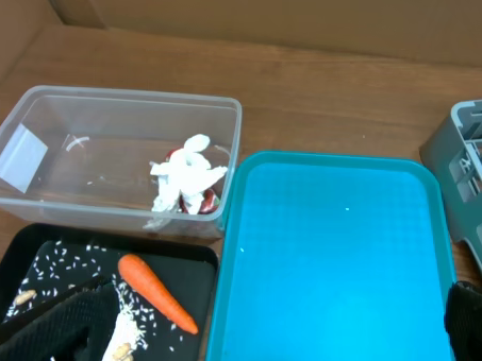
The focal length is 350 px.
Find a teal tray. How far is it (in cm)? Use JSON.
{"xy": [337, 278], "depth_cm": 45.3}
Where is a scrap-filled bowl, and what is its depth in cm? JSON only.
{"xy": [82, 138], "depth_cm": 56.3}
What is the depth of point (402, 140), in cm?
57.2
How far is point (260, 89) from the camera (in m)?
0.628
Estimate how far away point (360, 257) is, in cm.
46.7
